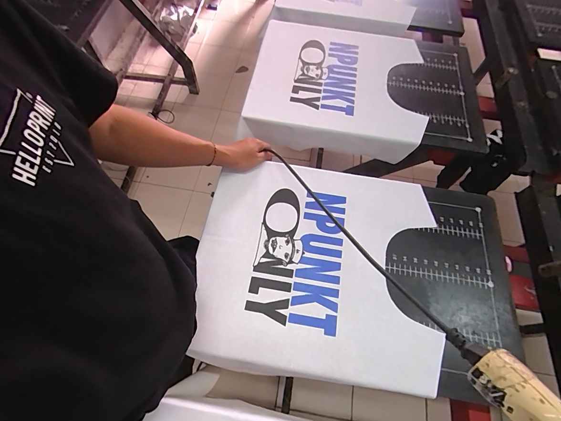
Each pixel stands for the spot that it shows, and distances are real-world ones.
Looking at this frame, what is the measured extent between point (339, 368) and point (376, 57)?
825 mm

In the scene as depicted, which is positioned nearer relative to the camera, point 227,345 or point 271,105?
point 227,345

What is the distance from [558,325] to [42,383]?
73.6 centimetres

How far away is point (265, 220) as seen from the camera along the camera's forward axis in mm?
582

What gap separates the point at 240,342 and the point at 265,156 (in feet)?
1.277

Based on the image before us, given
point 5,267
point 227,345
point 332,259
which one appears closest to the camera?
point 5,267

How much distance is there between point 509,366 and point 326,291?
307mm

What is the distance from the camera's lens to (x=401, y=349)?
18.77 inches

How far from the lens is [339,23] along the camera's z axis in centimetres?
90.2

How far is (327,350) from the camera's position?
47.8cm

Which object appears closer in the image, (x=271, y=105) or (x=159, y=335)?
(x=159, y=335)

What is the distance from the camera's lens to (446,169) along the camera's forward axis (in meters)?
0.856

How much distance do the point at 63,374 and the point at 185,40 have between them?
2710 millimetres

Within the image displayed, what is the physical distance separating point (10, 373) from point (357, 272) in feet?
1.563

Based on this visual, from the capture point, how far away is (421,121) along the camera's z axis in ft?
2.382

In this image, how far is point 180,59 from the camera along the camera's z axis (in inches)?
71.96

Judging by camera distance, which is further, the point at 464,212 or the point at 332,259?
the point at 464,212

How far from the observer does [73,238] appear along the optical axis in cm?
21.8

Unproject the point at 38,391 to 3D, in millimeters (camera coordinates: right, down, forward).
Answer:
(-177, 132, 209)

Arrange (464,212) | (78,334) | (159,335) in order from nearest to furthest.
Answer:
(78,334), (159,335), (464,212)

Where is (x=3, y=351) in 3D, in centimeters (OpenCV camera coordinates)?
(-17.6, 9.0, 18.1)

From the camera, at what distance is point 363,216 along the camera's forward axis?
59.6 cm

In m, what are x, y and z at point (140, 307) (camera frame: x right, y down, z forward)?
(-0.149, 0.103, 0.304)
